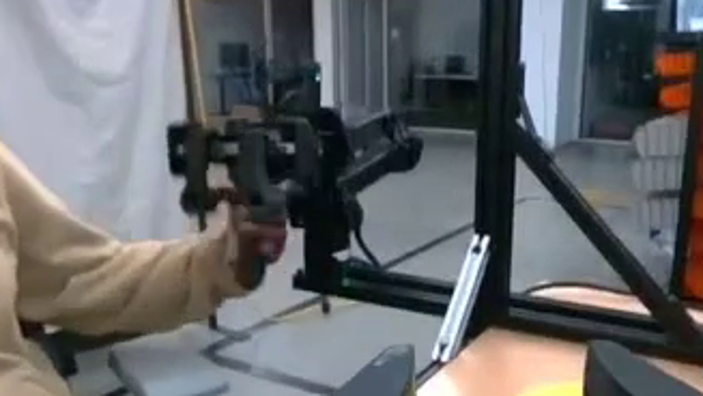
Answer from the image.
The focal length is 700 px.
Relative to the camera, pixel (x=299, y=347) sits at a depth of 311cm.
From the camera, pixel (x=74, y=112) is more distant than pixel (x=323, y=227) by 204cm.
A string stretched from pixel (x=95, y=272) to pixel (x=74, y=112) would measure 248cm.
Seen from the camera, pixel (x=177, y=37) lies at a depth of 352cm.
